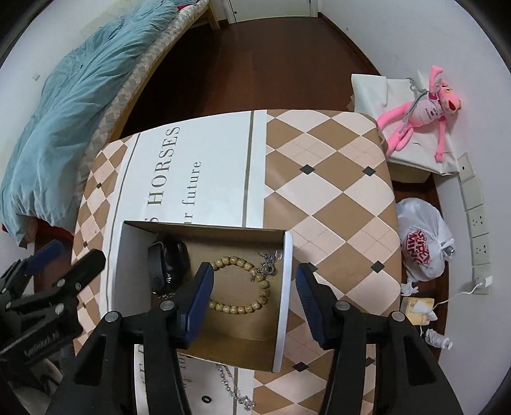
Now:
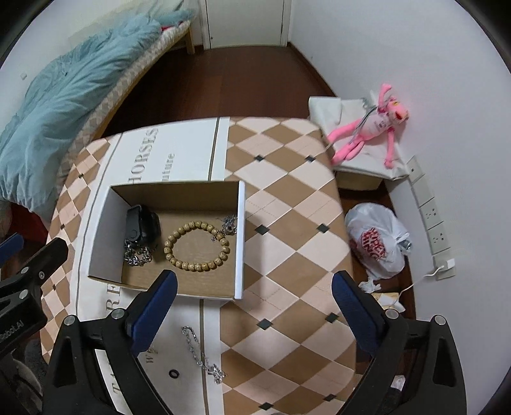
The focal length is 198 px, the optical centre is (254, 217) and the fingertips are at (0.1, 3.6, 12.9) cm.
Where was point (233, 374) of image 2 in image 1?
[263, 404]
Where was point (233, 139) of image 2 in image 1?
[273, 141]
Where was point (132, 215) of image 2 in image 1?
[154, 255]
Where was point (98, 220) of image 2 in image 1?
[117, 252]
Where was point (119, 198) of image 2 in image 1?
[138, 230]
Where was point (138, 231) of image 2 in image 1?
[161, 278]
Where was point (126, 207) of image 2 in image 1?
[147, 242]
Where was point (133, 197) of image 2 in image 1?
[154, 228]
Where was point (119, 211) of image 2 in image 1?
[140, 244]
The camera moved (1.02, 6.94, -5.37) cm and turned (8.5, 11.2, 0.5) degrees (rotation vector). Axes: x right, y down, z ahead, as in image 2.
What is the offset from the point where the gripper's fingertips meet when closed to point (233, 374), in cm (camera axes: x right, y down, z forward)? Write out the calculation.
In image 1: (263, 404)
Lens distortion: too large to triangulate
Depth by eye ≈ 17.9 cm
Right of the camera ≈ -2.5 cm
Down from the camera ≈ 18.7 cm
Offset = (right, down, depth) − fingertips = (-2.5, 18.7, 17.9) − (0.1, 3.6, 12.9) = (-2.6, 15.1, 5.0) cm
Would the fingertips close on that exact spot? no
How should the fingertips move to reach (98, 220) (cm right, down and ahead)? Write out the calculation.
In image 1: (117, 252)
Lens distortion: too large to triangulate
Depth by eye ≈ 18.1 cm
Right of the camera ≈ -18.5 cm
Down from the camera ≈ 0.3 cm
Offset = (right, down, depth) − fingertips = (-18.5, 0.3, 18.1) − (0.1, 3.6, 12.9) = (-18.6, -3.3, 5.2) cm
Would the fingertips close on that exact spot? no
